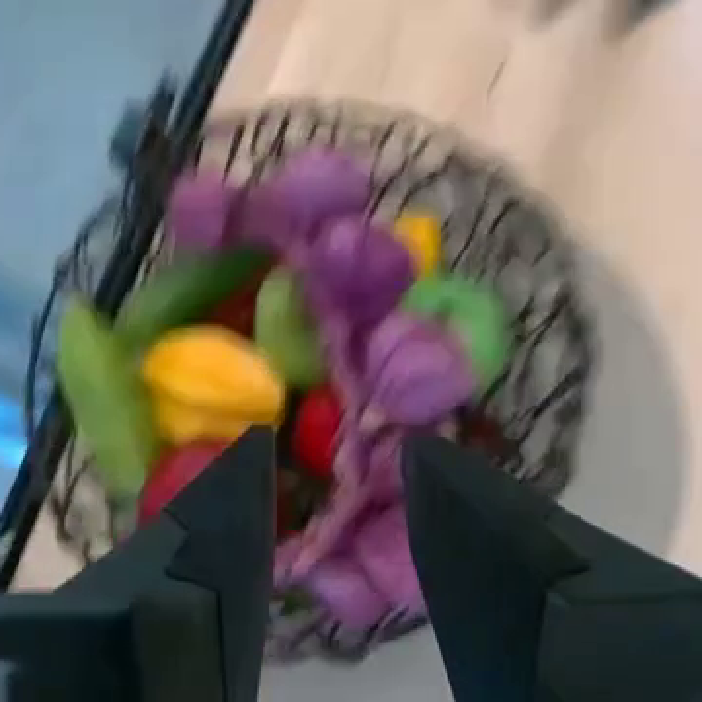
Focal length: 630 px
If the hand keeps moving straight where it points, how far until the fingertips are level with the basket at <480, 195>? 38.4 cm.
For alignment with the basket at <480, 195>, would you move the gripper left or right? Right.
